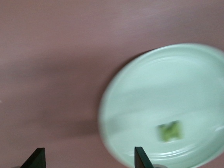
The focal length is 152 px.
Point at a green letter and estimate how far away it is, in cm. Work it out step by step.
Pixel: (170, 131)
Edges: (159, 134), (181, 128)
Size in pixels = √((181 − 159)² + (134 − 128)²) = 23 px
Real size ≈ 3.6 cm
Depth = focal length × real size ÷ size in pixels = 152 × 3.6 ÷ 23 = 23.8 cm
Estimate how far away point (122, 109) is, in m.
0.228
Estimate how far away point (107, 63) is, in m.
0.212
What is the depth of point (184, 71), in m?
0.209
